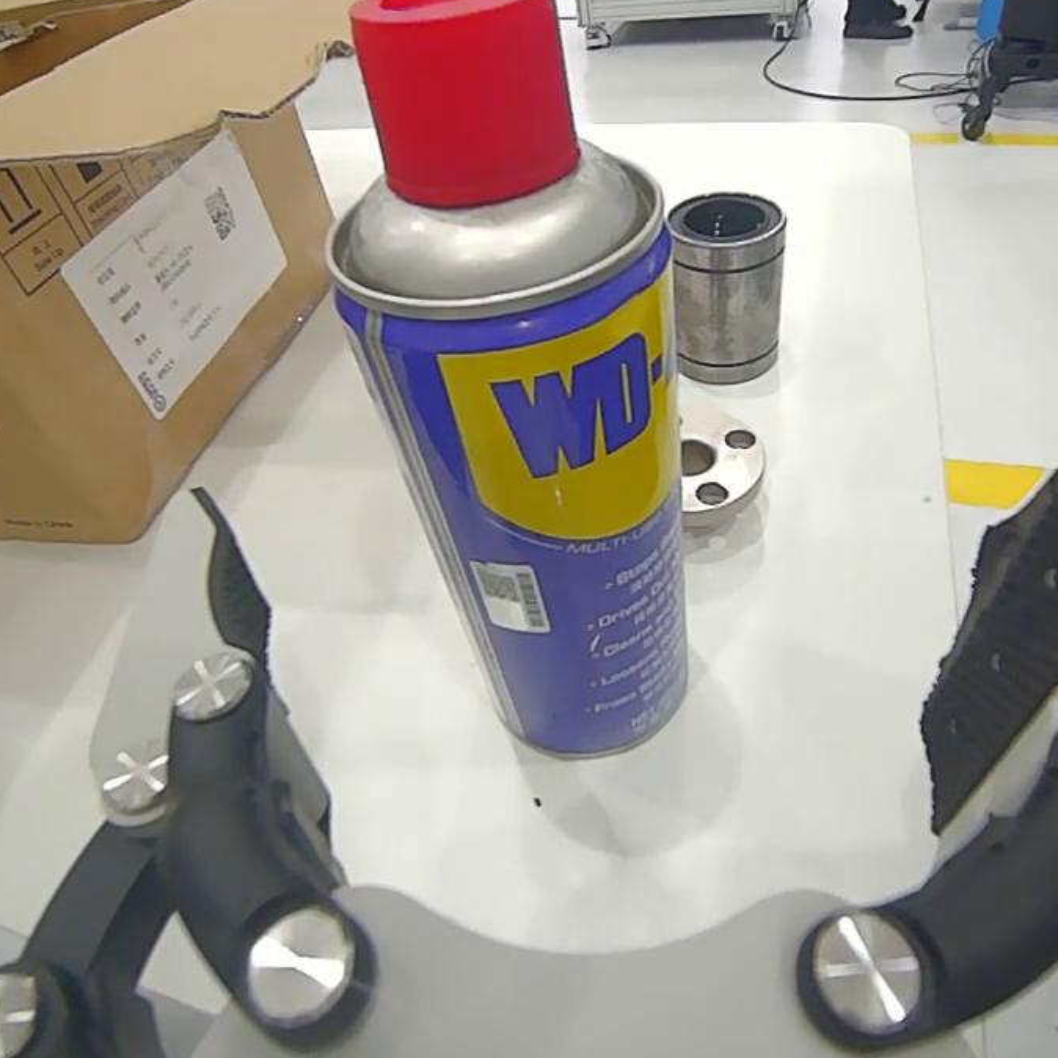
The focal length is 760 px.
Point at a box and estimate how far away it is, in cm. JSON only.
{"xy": [5, 325], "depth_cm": 24.8}
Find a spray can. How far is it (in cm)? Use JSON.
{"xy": [499, 273], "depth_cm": 12.1}
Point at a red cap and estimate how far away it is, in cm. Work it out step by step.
Pixel: (465, 71)
Edge pixels: (370, 105), (564, 74)
Size in the image = sqrt((564 - 370)^2 + (105 - 74)^2) = 196 px
Real size ≈ 3.1 cm
Depth = focal length * real size / size in the image = 760 * 3.1 / 196 = 12.0 cm
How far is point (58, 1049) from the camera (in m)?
0.063
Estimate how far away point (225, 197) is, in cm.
35.4
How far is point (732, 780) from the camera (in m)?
0.216
